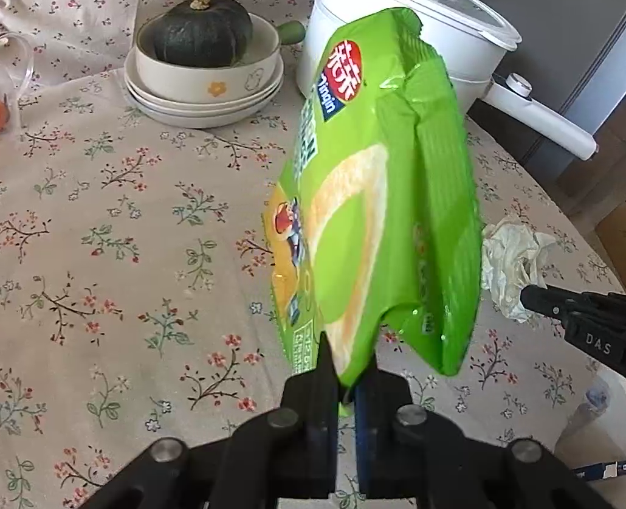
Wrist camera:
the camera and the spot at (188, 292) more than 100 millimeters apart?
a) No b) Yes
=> b
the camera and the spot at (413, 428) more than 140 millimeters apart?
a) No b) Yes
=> a
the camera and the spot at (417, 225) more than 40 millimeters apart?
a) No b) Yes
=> b
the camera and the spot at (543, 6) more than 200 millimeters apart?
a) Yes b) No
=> a
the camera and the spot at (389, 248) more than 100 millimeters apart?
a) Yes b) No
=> b
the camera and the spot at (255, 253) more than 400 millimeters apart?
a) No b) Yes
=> a
